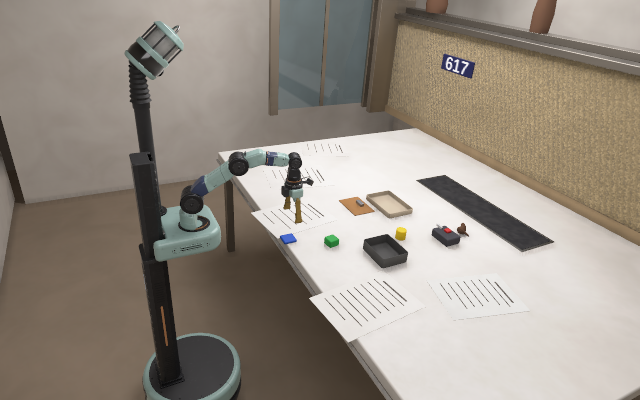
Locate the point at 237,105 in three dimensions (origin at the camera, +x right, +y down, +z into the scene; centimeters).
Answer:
(-73.0, -83.6, 396.5)

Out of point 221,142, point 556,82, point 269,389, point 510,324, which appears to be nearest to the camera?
point 510,324

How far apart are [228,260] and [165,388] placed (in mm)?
1214

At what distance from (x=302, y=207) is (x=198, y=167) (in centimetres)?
209.4

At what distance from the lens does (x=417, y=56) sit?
3.343 m

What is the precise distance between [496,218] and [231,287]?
1616 millimetres

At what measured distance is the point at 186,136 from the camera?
3.882 m

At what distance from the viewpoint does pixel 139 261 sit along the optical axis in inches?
117.67

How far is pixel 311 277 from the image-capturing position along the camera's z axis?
1.779 meters

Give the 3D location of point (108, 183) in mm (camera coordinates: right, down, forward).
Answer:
(-1776, -139, 3762)

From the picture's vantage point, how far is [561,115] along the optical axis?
2396mm

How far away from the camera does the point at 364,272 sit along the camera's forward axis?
182.6cm

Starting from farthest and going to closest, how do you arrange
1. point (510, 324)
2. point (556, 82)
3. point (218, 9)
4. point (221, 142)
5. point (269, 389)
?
point (221, 142), point (218, 9), point (556, 82), point (269, 389), point (510, 324)

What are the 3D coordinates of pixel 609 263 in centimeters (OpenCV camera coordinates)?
(128.9, 28.3, 199.5)

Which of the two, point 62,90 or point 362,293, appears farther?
point 62,90

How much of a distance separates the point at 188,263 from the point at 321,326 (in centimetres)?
103.5

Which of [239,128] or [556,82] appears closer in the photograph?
[556,82]

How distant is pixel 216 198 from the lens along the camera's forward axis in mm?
3813

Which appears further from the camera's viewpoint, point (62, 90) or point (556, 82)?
point (62, 90)

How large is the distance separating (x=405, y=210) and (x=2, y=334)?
87.10 inches

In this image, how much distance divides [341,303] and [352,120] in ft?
10.468

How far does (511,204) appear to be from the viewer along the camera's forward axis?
2.440m

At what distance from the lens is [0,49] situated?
3.027 m
